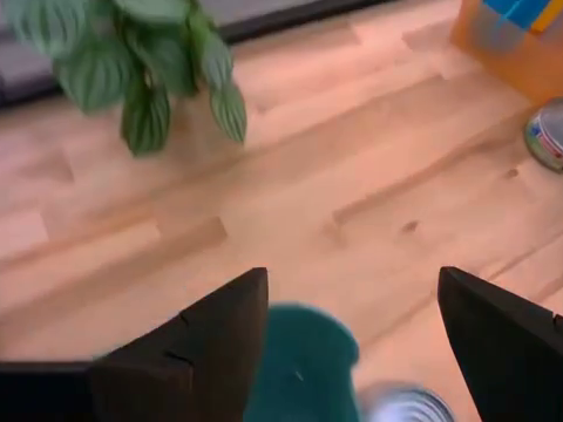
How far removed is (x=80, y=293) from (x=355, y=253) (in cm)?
23.9

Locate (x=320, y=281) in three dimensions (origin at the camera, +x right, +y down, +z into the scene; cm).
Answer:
(3.7, 6.5, 34.5)

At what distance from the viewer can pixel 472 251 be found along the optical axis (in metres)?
0.367

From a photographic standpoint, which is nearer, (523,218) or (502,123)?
(523,218)

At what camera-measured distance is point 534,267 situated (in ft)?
1.198

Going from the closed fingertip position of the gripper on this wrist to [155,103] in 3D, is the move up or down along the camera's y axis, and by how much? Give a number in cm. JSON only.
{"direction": "up", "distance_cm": 10.5}

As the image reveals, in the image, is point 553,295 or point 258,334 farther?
point 553,295

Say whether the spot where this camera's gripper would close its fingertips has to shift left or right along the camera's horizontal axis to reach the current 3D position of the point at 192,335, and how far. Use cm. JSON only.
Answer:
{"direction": "left", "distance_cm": 3.7}

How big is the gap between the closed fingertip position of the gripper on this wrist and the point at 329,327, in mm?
140

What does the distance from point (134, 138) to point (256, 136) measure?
0.401 feet

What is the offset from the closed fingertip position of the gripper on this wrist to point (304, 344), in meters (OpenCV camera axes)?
(-0.005, 0.075, 0.163)

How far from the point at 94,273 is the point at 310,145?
0.760 feet

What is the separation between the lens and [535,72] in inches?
16.76

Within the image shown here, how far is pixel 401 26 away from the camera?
47.9 cm

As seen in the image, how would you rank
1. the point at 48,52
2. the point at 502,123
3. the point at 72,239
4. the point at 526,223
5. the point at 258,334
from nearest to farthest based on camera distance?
the point at 258,334 → the point at 48,52 → the point at 72,239 → the point at 526,223 → the point at 502,123

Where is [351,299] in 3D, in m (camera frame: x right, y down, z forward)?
(0.064, 0.081, 0.341)

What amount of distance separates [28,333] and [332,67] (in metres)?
0.389

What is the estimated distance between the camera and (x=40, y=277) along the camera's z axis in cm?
33.1

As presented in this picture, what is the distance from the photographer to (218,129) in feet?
1.301

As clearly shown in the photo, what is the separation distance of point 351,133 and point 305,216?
112 millimetres

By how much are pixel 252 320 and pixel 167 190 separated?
0.299 m

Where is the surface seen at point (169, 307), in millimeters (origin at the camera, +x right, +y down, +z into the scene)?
(-93, 81, 328)

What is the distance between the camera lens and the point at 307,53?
446 millimetres

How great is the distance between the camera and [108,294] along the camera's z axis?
32.9 centimetres

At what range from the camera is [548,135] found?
0.396 meters

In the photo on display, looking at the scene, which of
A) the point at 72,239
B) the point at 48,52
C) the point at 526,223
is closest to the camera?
the point at 48,52

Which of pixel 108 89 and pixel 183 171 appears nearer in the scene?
pixel 108 89
